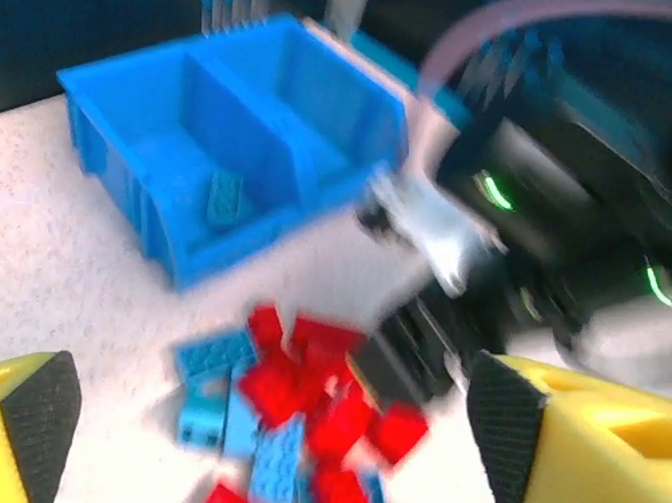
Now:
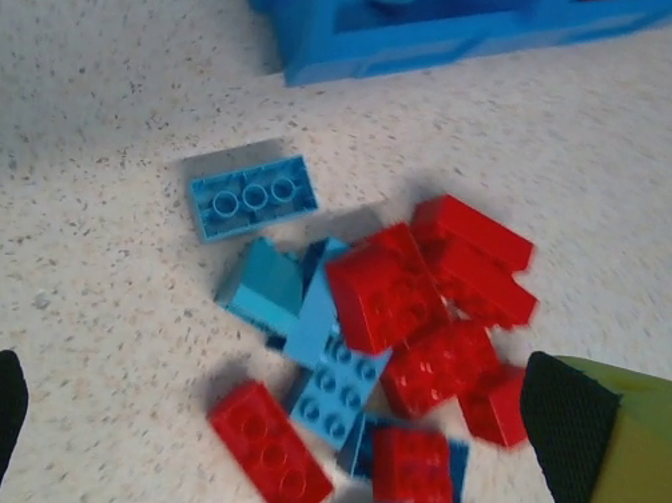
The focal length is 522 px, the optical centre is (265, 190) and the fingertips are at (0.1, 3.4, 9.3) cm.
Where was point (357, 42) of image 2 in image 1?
[205, 257]
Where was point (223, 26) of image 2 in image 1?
[132, 275]
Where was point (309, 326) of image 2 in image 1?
[235, 423]
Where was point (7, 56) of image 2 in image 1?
[2, 342]
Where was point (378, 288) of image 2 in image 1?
[267, 380]
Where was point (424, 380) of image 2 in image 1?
[330, 439]
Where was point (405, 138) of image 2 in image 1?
[267, 297]
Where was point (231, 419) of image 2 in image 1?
out of view
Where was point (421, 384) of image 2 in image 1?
[329, 443]
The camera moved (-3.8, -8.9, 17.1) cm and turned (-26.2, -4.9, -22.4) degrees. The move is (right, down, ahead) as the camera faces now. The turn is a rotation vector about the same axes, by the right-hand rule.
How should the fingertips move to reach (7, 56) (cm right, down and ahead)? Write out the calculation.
In image 1: (2, 342)
Lens distortion: small
Corrected for the turn = (2, 342) rotated by (26.2, 4.9, 22.4) degrees = (61, 2)
Shift in x = 61 - 7 = 54 px
Pixels from centre = 61 - 265 = -204 px
Depth = (focal length * move right - pixels from centre * move ahead) / shift = (522 * (-3.8) - (-204) * 17.1) / 54 = (-1983.6 - (-3488.4)) / 54 = 1504.8 / 54 = 27.9 cm
Right of the camera ≈ -13.9 cm
Down from the camera ≈ -7.2 cm
From the fingertips = (right, down, depth) - fingertips = (-13.9, -7.2, 27.9) - (0.1, 3.4, 9.3) = (-14.0, -10.6, 18.6) cm
Would closing now pinch that exact spot? no
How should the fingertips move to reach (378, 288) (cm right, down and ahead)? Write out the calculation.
In image 1: (267, 380)
Lens distortion: small
Corrected for the turn = (267, 380) rotated by (26.2, 4.9, 22.4) degrees = (287, 135)
Shift in y = 135 - 288 = -153 px
Pixels from centre = 135 - 190 = -55 px
Depth = (focal length * move down - pixels from centre * move ahead) / shift = (522 * (-8.9) - (-55) * 17.1) / (-153) = (-4645.8 - (-940.5)) / (-153) = -3705.3 / (-153) = 24.2 cm
Right of the camera = (x - centre x) * depth / focal length = (378 - 265) * 24.2 / 522 = 5.2 cm
Down from the camera = (y - centre y) * depth / focal length = (288 - 190) * 24.2 / 522 = 4.5 cm
From the fingertips = (right, down, depth) - fingertips = (5.2, 4.5, 24.2) - (0.1, 3.4, 9.3) = (5.1, 1.1, 14.9) cm
Would closing now pinch that exact spot? no
